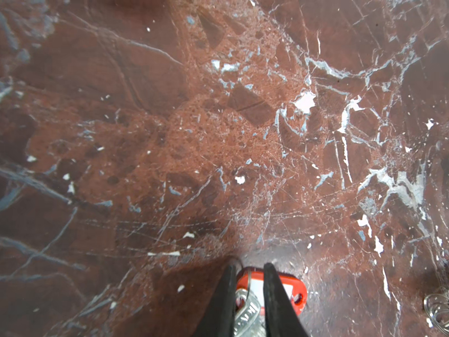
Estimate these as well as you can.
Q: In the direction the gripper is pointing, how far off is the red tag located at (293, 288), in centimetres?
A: 1.4 cm
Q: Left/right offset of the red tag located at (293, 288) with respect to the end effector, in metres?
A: 0.029 m to the right
